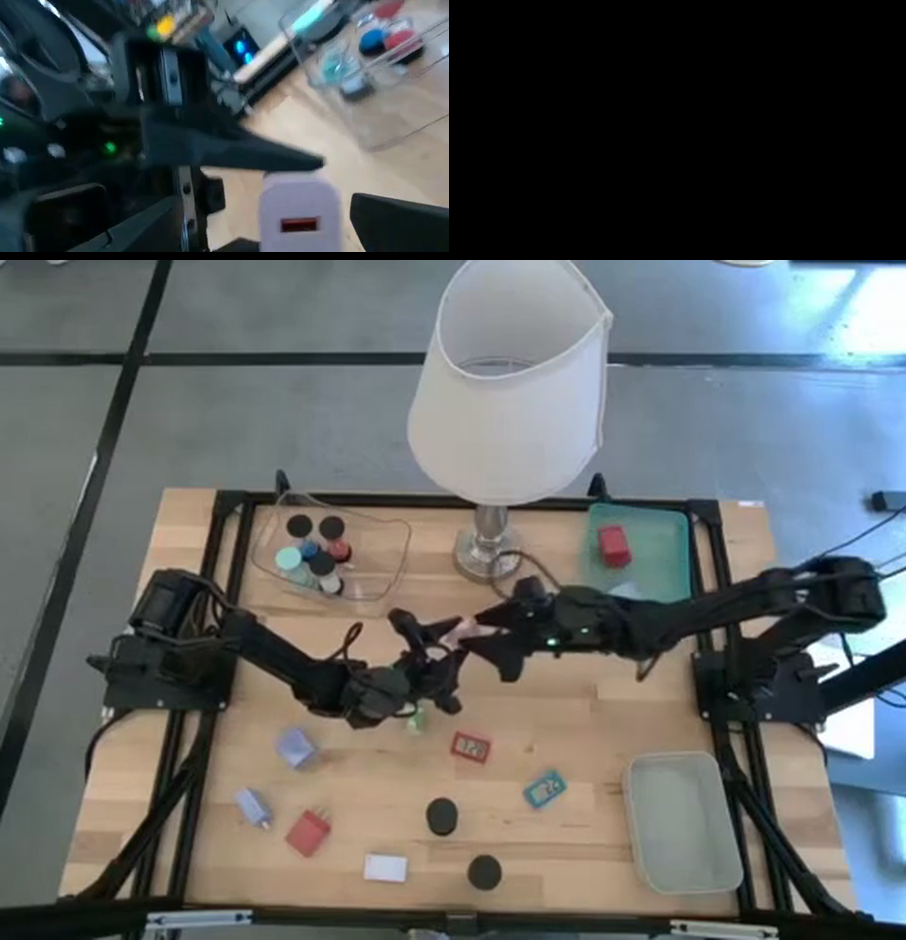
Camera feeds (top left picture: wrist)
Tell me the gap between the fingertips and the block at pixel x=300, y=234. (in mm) 16 mm
